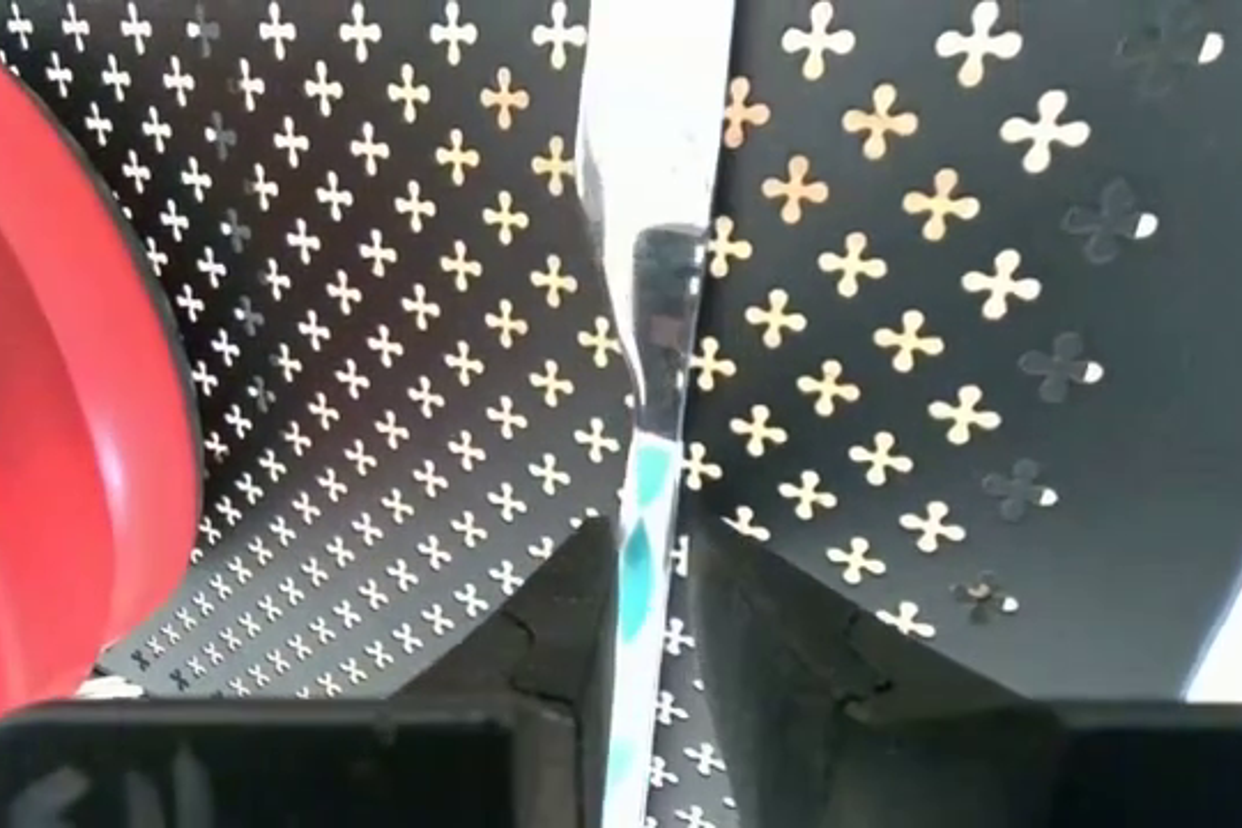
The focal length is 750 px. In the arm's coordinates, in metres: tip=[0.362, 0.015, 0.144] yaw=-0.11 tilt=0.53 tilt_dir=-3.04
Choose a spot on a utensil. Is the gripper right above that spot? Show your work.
Utensil: pixel (647, 371)
Going straight down, the gripper lands at: (654, 540)
Error right in the picture ≈ -0.004 m
Error up in the picture ≈ 0.026 m
Picture right, in the arm's axes = (cos(yaw), sin(yaw)) = (cos(-0.11), sin(-0.11)) = (0.994, -0.110)
Picture up, in the arm's axes = (-sin(yaw), cos(yaw)) = (0.110, 0.994)
Move = error right × picture right + error up × picture up = -0.004 × (0.994, -0.110) + 0.026 × (0.110, 0.994) = (-0.001, 0.026) m
Target = tip + move = (0.362, 0.015) + (-0.001, 0.026) = (0.361, 0.041) m
Distance to move = √((-0.001)² + 0.026²) = 0.026 m
Lined up (within 0.02 m)? 0.026 ≥ 0.02, so no
